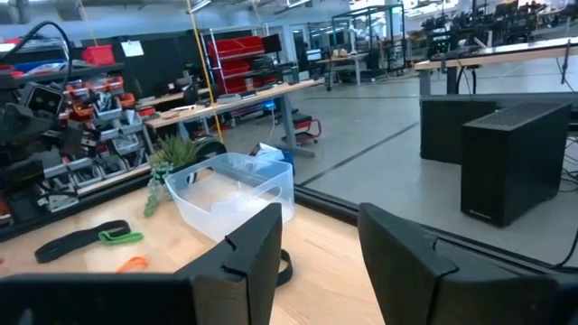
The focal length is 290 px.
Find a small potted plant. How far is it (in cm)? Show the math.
Location: (173, 157)
Edge pixels: (145, 216), (184, 139)
Size in the image = √((184 - 145)² + (216 - 139)²) = 86 px
Real size ≈ 17.3 cm
Depth = focal length · real size / size in the image = 290 · 17.3 / 86 = 58.3 cm
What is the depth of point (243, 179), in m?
0.580
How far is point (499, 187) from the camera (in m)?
1.481
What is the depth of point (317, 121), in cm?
355.4
